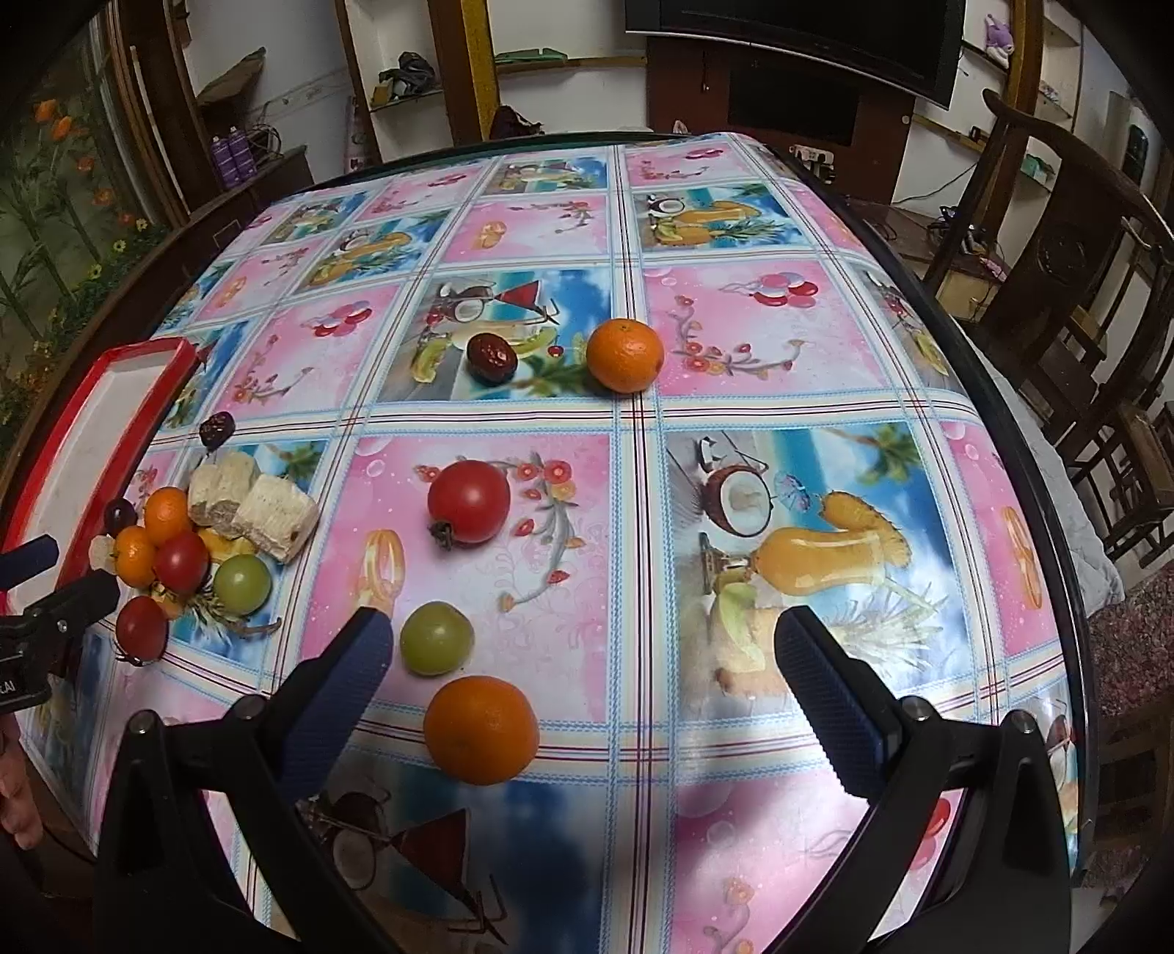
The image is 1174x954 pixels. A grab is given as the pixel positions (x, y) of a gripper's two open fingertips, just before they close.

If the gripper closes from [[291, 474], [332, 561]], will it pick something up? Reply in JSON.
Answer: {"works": true}

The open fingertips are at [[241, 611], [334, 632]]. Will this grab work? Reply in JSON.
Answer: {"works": false, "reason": "misses"}

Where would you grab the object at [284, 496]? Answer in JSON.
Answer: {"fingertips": [[269, 585], [320, 483]]}

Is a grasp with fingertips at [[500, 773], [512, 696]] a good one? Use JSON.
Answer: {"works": false, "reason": "too_narrow"}

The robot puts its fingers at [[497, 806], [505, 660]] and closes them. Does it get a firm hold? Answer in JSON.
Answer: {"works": true}

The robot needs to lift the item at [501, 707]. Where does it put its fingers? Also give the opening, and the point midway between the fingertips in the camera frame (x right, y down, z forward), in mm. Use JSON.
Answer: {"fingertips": [[484, 815], [496, 649]], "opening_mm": 58, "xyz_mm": [-30, 79, 127]}

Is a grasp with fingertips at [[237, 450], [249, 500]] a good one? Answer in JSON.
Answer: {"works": false, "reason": "misses"}

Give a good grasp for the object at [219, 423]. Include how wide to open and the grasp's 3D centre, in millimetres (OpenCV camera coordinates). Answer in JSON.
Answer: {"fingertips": [[188, 461], [257, 405]], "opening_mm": 63, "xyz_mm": [-226, -32, 215]}

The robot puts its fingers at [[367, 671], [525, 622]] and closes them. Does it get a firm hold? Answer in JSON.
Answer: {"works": true}

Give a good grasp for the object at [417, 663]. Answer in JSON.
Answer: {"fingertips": [[406, 699], [476, 588]]}

